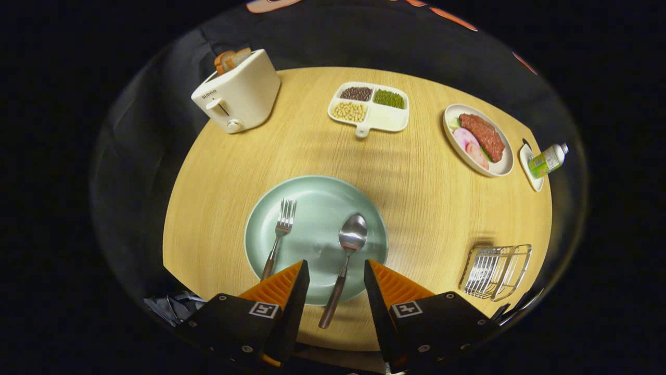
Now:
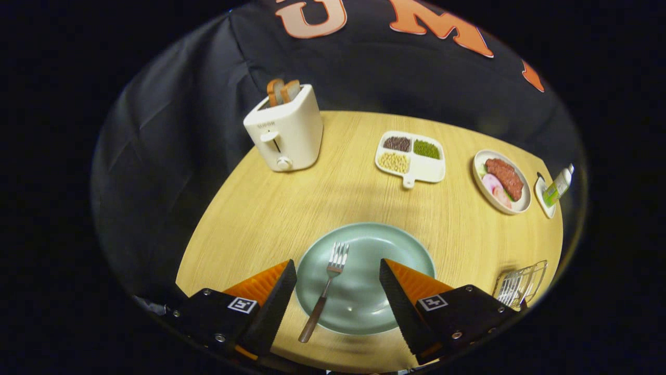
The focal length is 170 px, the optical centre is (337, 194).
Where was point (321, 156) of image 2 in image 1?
[275, 112]
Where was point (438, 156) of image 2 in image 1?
[402, 105]
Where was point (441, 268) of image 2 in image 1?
[399, 230]
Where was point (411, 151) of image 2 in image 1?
[370, 100]
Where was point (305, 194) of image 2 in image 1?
[257, 152]
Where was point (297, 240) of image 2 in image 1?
[249, 200]
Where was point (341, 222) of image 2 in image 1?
[289, 177]
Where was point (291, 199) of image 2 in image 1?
[244, 159]
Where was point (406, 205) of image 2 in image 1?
[359, 156]
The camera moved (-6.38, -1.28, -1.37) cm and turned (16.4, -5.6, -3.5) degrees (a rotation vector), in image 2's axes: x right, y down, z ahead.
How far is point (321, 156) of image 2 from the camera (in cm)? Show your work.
In image 1: (275, 112)
Lens distortion: too large to triangulate
Depth ≈ 44.5 cm
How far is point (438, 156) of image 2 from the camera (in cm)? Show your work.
In image 1: (402, 105)
Lens distortion: too large to triangulate
Depth ≈ 37.2 cm
